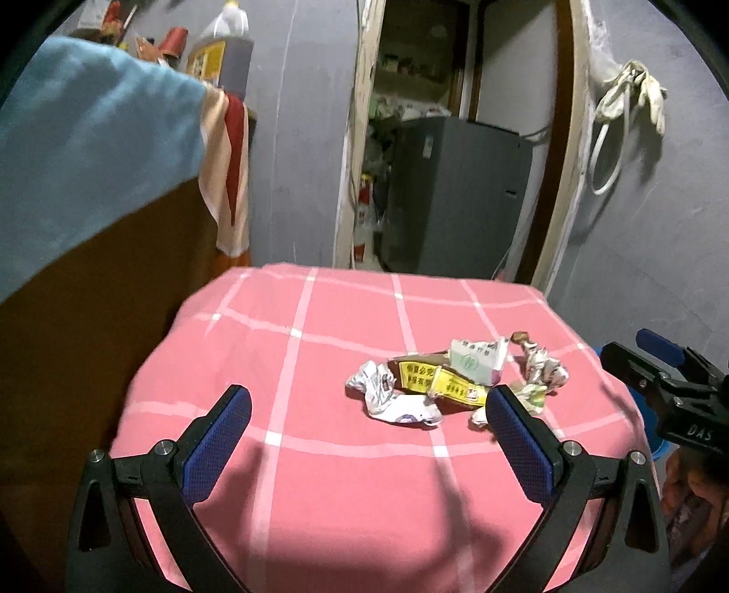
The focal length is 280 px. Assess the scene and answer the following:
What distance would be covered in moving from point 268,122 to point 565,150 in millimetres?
902

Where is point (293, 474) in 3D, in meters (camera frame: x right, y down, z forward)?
(-0.041, 0.093, 0.133)

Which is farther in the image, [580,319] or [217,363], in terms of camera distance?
[580,319]

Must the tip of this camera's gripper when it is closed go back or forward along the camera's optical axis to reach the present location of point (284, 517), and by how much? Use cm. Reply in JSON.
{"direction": "back", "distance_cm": 2.0}

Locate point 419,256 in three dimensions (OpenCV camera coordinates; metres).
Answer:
(0.221, -0.213, 1.143)

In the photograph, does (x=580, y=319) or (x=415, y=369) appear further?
(x=580, y=319)

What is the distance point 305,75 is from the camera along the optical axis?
17.25 inches

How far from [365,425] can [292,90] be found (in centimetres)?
63.4

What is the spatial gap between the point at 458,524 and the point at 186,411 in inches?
6.81

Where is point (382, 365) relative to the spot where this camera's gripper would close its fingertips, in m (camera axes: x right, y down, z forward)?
(0.012, 0.008, 0.072)

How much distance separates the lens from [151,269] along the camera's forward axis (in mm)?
198

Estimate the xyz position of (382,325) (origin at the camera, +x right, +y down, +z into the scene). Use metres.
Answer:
(0.016, 0.018, 0.279)

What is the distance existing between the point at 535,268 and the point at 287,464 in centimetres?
102.5

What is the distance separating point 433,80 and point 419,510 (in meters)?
2.171

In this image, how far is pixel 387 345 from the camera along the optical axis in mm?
255

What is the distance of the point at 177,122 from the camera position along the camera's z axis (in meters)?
0.174

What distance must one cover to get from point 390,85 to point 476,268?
136.9cm

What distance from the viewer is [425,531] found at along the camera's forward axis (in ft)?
0.365

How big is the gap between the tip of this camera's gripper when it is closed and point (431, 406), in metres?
0.070

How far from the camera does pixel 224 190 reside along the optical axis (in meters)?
0.350

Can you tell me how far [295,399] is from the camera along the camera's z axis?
0.178m

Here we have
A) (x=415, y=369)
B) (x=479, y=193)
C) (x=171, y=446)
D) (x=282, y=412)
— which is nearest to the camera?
(x=171, y=446)

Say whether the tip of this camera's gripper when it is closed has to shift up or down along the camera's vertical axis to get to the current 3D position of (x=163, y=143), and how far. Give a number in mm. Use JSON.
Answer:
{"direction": "up", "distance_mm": 177}

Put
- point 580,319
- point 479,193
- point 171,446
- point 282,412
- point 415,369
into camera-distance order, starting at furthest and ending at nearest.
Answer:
point 479,193 → point 580,319 → point 415,369 → point 282,412 → point 171,446

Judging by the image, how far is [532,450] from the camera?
0.215 ft

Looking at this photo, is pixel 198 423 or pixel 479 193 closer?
pixel 198 423

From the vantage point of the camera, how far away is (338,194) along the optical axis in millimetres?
613
